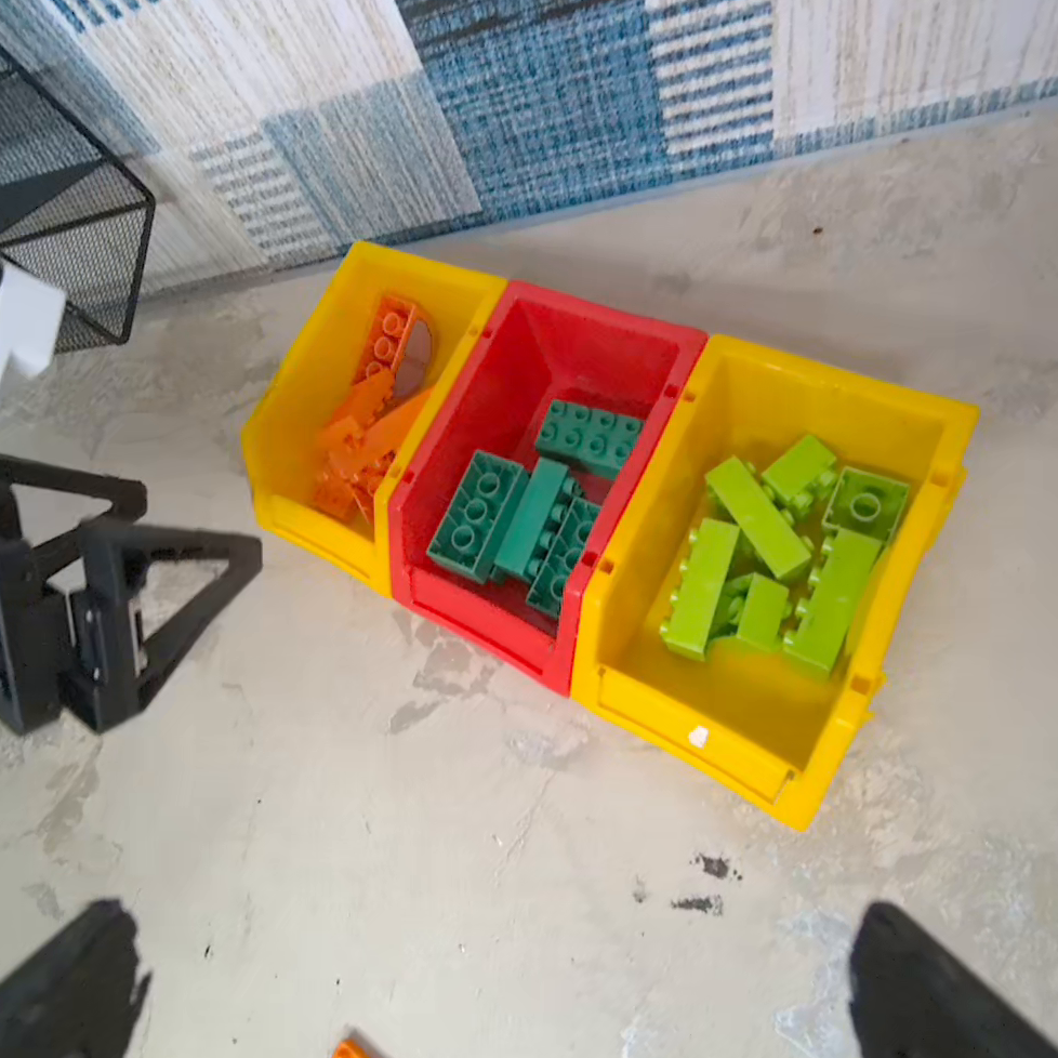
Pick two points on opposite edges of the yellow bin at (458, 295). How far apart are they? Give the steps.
Physical size ≈ 18.1 cm
Edges: (304, 547), (413, 255)
Size in pixels = √((413 - 304)² + (547 - 255)²) = 312 px
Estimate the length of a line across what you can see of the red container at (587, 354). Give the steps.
Physical size ≈ 17.9 cm
Edges: (465, 636), (594, 304)
Size in pixels = √((594 - 465)² + (636 - 304)²) = 356 px
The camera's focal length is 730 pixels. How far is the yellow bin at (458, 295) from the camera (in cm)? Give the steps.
Distance from the camera = focal length · physical size / size in pixels = 730 · 18.1 / 312 = 42.3 cm
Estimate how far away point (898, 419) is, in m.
0.320
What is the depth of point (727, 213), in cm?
47.1
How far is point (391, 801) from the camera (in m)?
0.417
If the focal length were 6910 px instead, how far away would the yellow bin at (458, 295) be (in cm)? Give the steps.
Distance from the camera = focal length · physical size / size in pixels = 6910 · 18.1 / 312 = 400.9 cm
